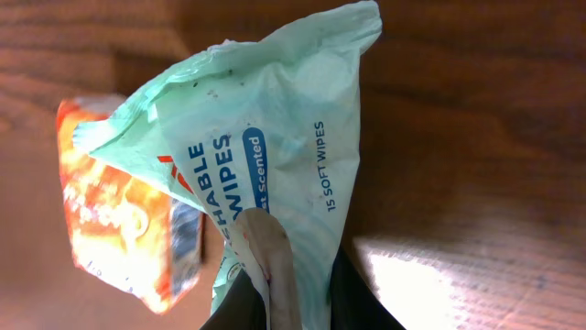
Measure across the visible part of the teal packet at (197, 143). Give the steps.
Physical span ~ 8.0 cm
Edges: (79, 123), (356, 170)
Apparent span = sqrt((356 - 79)**2 + (170 - 123)**2) = 281 px
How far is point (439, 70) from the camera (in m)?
0.080
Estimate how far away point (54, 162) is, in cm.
16.0
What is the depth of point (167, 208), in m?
0.098
